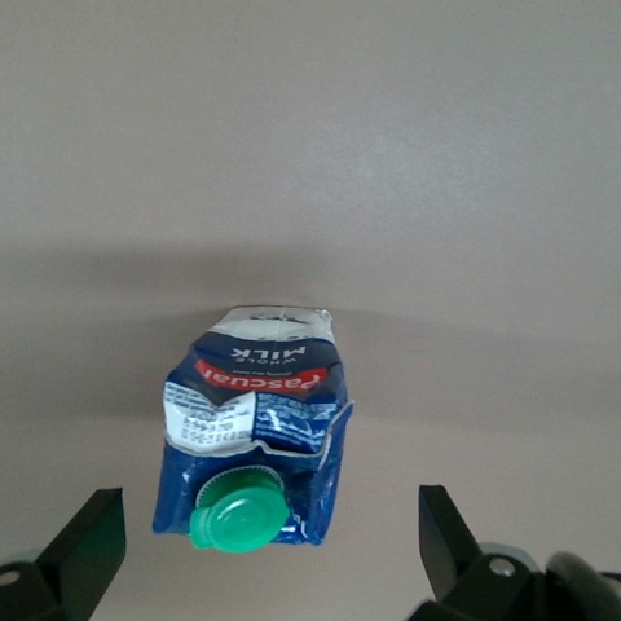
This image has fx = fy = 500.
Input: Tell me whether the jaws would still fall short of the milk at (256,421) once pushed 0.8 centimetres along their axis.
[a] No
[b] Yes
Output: b
